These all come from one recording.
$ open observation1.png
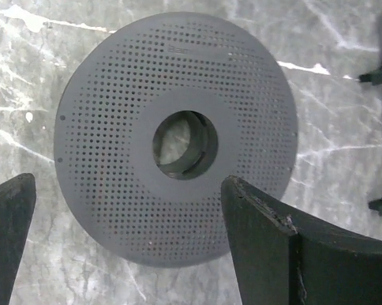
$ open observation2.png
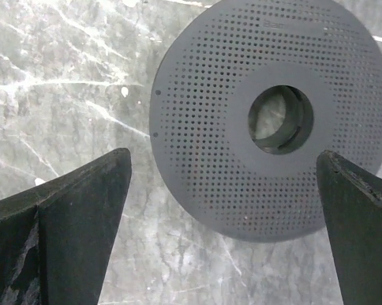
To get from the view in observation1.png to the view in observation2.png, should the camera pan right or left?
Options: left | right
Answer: left
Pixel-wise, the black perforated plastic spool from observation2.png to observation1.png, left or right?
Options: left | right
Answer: left
